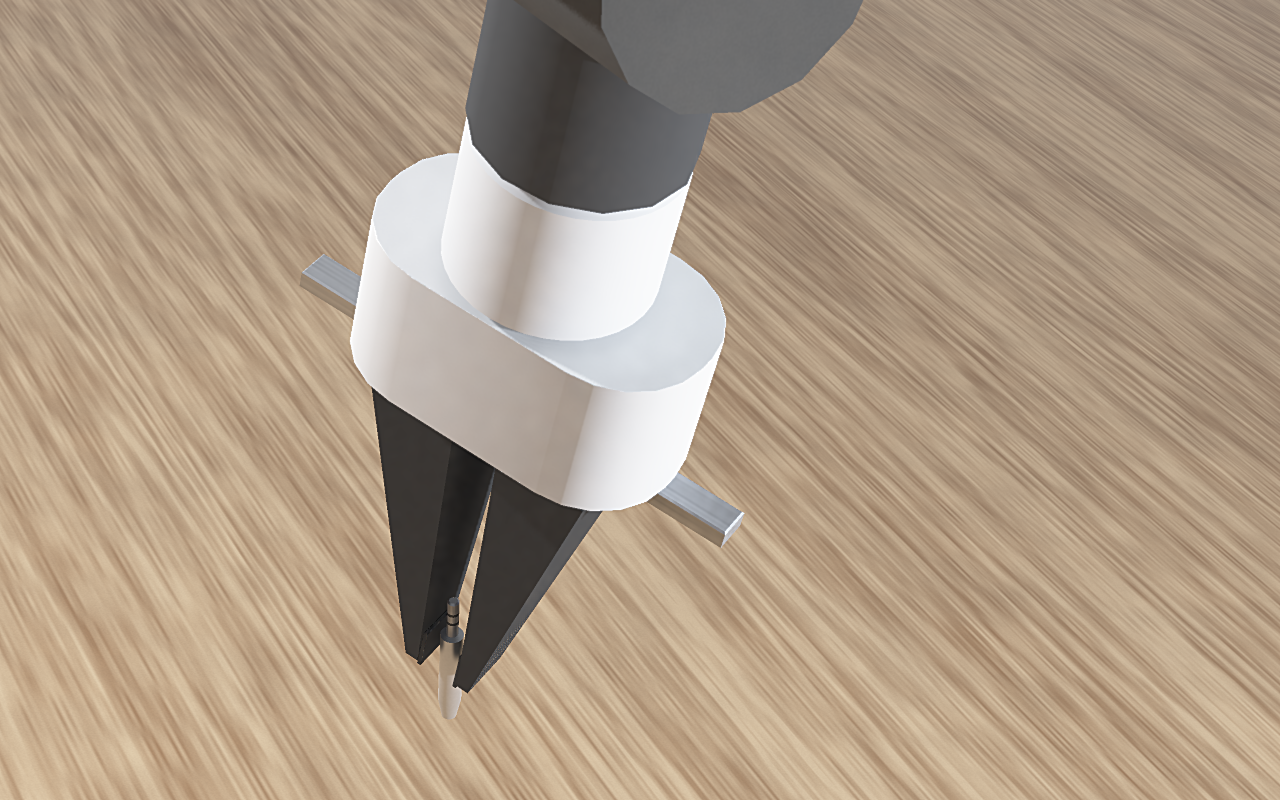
From the plug located at 450,661 to pixel 941,112 it is 122 cm.
Pixel 463,616 and pixel 427,558 are 44 cm apart.
The z-distance from the camera to the plug located at 450,661 is 76 cm.
Pixel 693,352 sits 65 cm from the camera.
